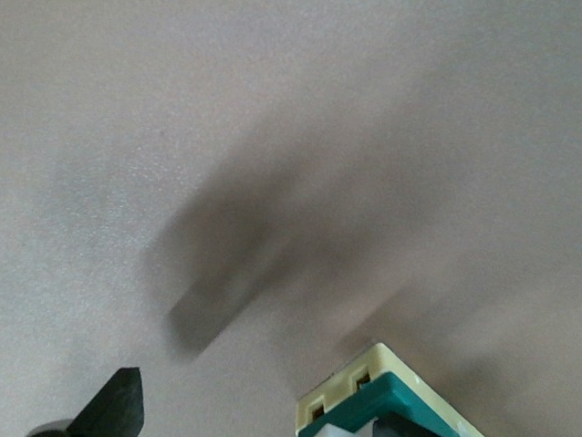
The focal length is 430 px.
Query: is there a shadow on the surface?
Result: Yes, there is.
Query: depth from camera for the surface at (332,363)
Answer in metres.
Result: 0.161 metres or so.
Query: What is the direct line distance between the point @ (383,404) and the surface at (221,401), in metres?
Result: Looks like 0.068 metres.
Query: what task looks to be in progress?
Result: Unclear, possibly handling the cream and green object.
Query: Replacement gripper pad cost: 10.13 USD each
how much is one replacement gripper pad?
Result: 10.13 USD
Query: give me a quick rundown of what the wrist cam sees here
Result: Mostly a plain greyish-beige surface with soft, blurry shadows running diagonally across it. A cream and green object with small slots pokes in at the bottom right, and a dark angular piece shows at the bottom left.
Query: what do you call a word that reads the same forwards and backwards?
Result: It's called a palindrome, like "level".
